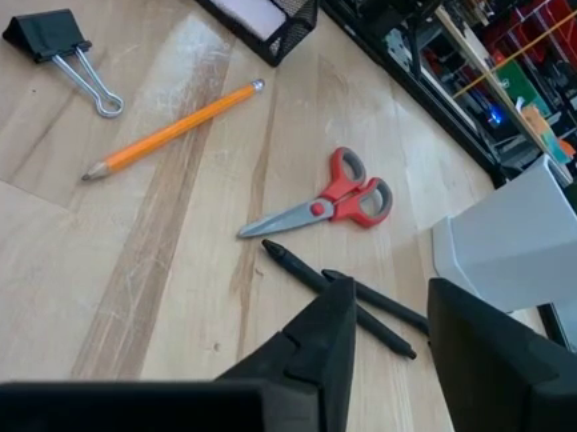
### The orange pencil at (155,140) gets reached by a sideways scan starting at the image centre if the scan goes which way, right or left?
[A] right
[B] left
B

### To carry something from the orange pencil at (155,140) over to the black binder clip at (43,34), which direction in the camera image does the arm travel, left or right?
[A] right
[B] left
B

